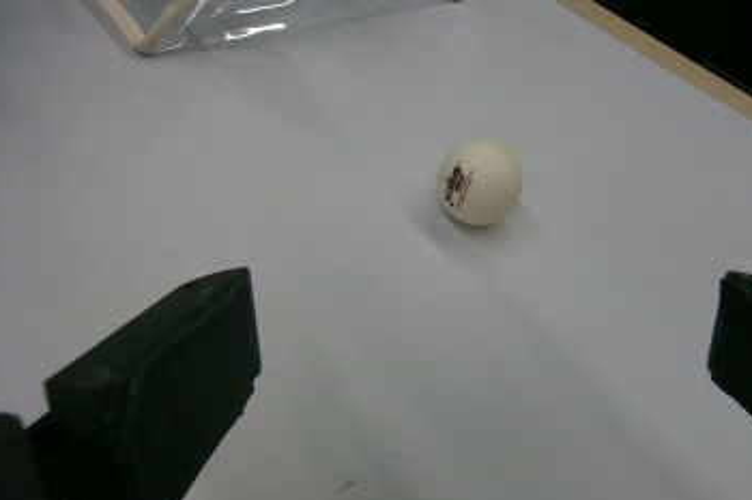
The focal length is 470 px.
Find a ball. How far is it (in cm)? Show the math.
Location: (480, 183)
Endpoints: (437, 183), (523, 183)
Size in pixels = 523 - 437 = 86 px
Physical size ≈ 3.9 cm
Depth = focal length · physical size / size in pixels = 470 · 3.9 / 86 = 21.3 cm
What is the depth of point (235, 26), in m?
0.30
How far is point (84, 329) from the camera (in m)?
0.16
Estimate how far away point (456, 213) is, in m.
0.21
